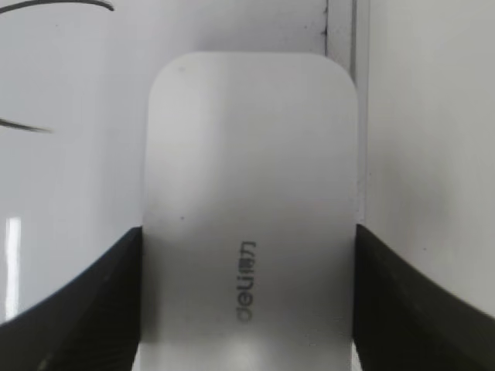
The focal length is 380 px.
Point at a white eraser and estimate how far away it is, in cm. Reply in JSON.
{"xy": [249, 217], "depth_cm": 10.4}
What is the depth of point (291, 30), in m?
0.164
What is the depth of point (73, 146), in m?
0.167
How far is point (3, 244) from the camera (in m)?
0.167
